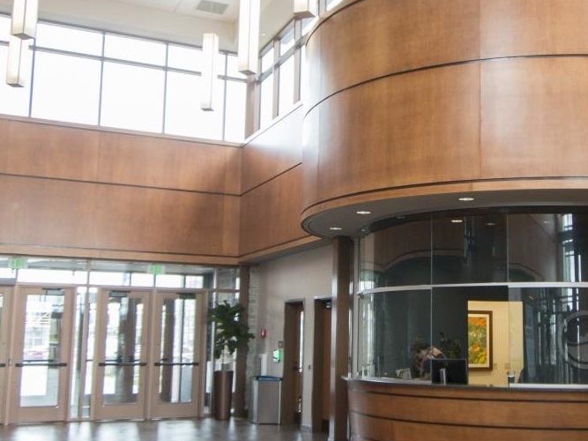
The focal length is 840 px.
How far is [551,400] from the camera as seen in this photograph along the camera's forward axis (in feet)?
23.8

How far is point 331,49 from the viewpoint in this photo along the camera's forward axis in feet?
28.7

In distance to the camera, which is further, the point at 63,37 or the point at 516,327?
the point at 63,37

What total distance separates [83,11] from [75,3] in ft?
0.63

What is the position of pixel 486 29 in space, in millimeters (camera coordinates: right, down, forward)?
(1735, -1708, 7422)

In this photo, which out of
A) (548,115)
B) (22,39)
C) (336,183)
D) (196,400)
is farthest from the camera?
(196,400)

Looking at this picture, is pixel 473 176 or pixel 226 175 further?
pixel 226 175

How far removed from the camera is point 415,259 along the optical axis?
8.48m

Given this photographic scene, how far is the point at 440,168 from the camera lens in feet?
24.3

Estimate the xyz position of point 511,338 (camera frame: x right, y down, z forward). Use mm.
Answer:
(2061, 1111, 7656)

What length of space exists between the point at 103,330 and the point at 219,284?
2022 millimetres

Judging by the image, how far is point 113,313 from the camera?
13.9m

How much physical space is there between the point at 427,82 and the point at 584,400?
10.6 ft

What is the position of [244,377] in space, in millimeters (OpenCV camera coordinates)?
(-788, 2652, 14144)

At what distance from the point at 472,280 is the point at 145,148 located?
754cm

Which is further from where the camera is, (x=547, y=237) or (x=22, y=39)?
(x=22, y=39)

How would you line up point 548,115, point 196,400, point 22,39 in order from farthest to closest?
point 196,400
point 22,39
point 548,115

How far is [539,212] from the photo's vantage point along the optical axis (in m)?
7.75

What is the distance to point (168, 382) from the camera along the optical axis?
14.0 metres

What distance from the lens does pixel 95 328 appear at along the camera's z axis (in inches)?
542

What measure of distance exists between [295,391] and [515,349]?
570cm

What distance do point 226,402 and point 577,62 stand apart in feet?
28.7

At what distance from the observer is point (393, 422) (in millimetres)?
8155
